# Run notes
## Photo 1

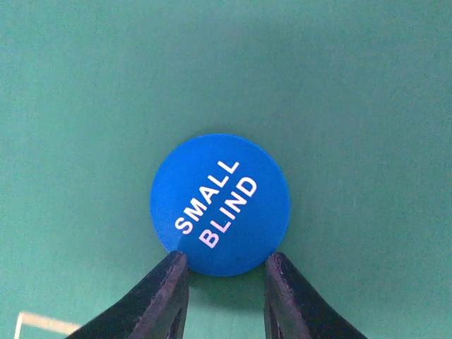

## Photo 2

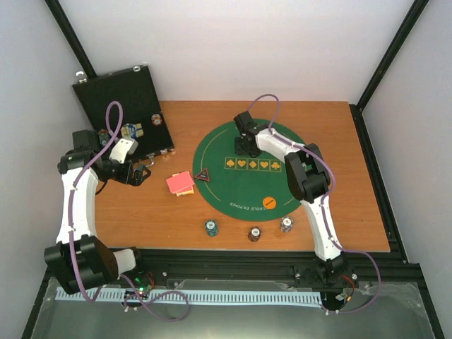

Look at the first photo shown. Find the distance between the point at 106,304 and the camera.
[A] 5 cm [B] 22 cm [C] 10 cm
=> C
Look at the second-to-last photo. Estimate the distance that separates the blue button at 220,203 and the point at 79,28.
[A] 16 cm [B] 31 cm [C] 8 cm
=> C
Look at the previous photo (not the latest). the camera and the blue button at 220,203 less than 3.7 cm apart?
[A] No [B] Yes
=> A
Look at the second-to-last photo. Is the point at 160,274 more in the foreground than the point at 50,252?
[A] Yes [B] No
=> A
